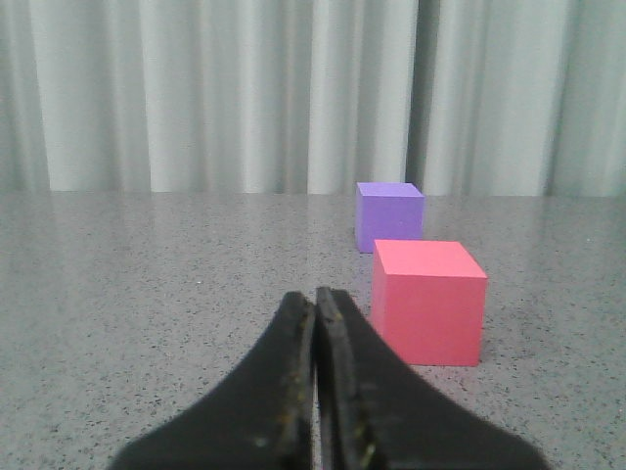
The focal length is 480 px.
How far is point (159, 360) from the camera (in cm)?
30.2
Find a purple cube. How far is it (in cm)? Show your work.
Position in the image: (389, 208)
Opposite edges: (356, 216), (422, 218)
Size in the image = sqrt((422 - 356)^2 + (218 - 216)^2) = 66 px
Real size: about 6.4 cm
Distance = focal length * real size / size in the image = 480 * 6.4 / 66 = 46.5 cm
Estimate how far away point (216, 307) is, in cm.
36.9
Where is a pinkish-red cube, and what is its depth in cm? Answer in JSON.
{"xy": [428, 284], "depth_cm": 28.9}
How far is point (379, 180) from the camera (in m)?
0.70
